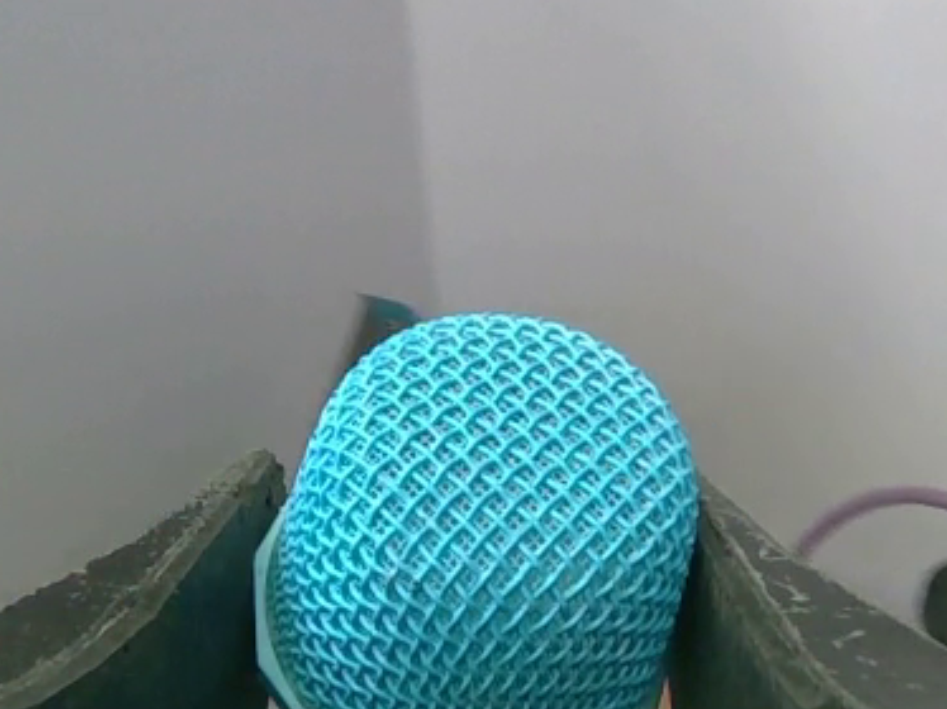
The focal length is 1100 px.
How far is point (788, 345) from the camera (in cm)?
91.6
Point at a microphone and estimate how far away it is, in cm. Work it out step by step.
Pixel: (472, 560)
Edge pixels: (257, 634), (669, 634)
Size in the image = 669 − 257 = 412 px
Actual size ≈ 4.3 cm
Depth = focal length × actual size ÷ size in the image = 1100 × 4.3 ÷ 412 = 11.5 cm
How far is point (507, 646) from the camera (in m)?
0.105
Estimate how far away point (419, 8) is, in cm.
98.1
